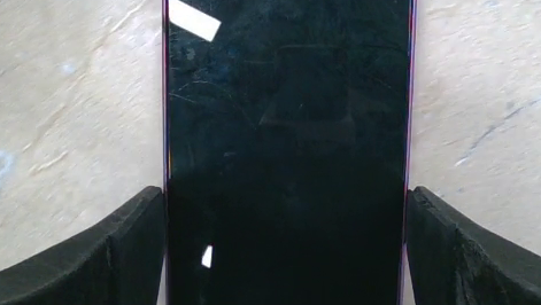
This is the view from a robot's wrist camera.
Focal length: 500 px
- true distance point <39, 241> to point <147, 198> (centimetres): 5
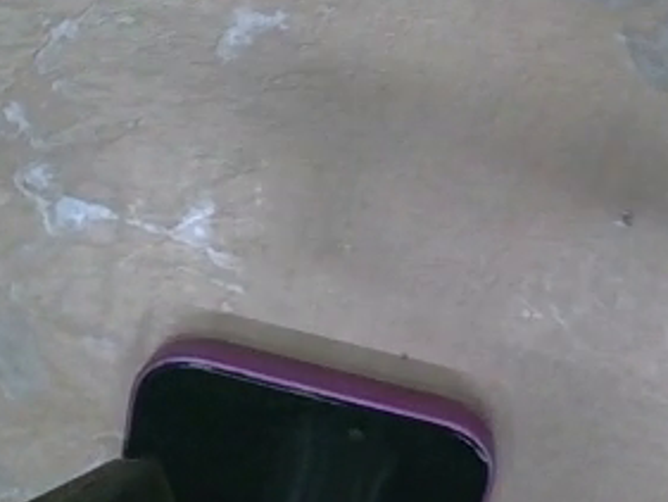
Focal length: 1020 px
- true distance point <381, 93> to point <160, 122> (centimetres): 4
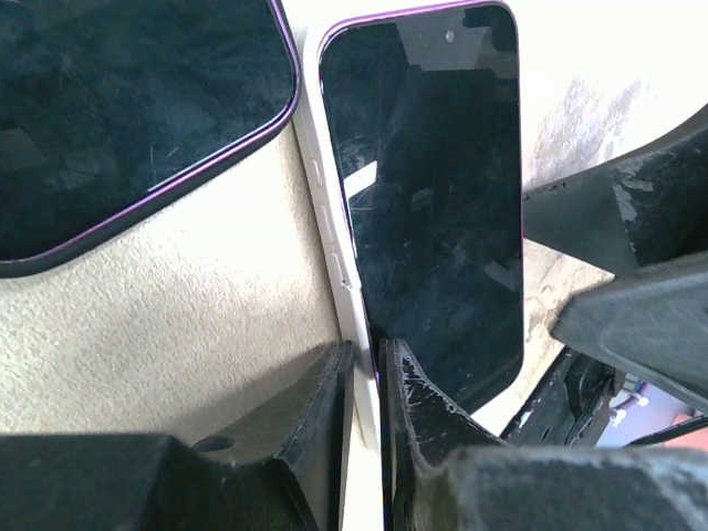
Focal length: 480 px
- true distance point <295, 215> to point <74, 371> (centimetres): 6
